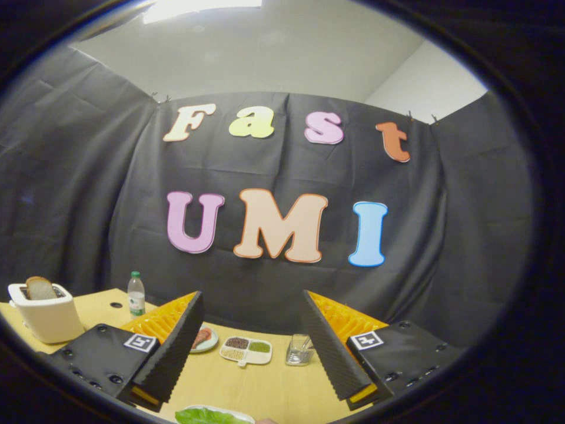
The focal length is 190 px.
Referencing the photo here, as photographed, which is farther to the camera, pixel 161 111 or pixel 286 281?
pixel 161 111

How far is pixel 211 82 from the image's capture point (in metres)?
1.436

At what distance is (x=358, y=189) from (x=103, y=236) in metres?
1.255

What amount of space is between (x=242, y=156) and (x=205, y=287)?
25.92 inches

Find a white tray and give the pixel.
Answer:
(239, 414)

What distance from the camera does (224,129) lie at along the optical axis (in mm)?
817

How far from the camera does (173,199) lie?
29.80 inches

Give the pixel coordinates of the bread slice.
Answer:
(39, 288)

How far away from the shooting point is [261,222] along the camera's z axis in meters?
0.726

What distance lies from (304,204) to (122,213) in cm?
90.8

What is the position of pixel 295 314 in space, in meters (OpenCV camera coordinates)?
(0.064, 0.466, 0.668)

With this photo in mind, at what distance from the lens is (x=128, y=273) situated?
2.278ft

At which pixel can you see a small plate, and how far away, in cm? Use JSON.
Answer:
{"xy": [205, 339], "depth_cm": 46.6}

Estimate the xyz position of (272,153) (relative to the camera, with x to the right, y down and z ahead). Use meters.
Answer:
(-0.035, -0.279, 0.776)

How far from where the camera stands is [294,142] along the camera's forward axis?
787 mm

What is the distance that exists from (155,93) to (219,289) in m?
1.748

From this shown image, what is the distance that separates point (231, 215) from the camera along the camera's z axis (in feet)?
2.424

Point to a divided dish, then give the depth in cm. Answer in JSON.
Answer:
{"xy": [246, 350], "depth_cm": 44.8}

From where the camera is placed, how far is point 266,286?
69.1 cm

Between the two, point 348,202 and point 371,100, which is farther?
point 371,100

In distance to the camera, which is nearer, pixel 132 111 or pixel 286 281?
pixel 286 281

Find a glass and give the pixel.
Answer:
(299,349)
